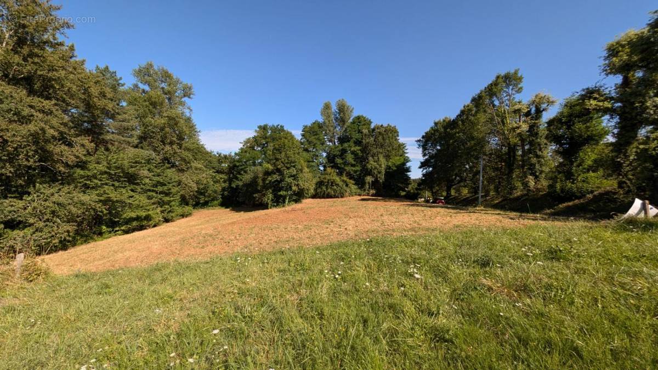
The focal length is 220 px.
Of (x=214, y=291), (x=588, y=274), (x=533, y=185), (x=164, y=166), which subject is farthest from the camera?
(x=164, y=166)

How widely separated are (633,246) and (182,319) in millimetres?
7297

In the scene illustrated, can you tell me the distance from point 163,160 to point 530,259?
1226 inches

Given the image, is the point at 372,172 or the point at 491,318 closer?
the point at 491,318

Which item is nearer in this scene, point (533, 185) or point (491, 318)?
point (491, 318)

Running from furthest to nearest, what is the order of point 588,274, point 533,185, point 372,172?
point 372,172, point 533,185, point 588,274

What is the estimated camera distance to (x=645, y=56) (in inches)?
348

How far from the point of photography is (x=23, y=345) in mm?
2861

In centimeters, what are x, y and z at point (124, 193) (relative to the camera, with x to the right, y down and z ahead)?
(-1798, 72, 1897)

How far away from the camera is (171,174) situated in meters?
23.8

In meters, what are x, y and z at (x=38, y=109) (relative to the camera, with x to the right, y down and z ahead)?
(-17.74, -4.61, 13.14)

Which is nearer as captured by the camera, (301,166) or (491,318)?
(491,318)

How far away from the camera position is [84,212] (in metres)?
16.1

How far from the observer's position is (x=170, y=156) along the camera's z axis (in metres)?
24.8

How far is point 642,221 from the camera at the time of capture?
5660mm

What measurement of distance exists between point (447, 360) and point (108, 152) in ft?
94.3

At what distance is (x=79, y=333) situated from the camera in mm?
2934

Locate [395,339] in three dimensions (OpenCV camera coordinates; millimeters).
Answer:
(671, 1569, 2188)

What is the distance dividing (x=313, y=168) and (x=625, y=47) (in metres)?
33.2

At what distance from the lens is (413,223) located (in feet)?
38.2

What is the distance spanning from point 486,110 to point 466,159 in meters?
6.00

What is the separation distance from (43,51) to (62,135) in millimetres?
5182

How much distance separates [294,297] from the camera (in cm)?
325
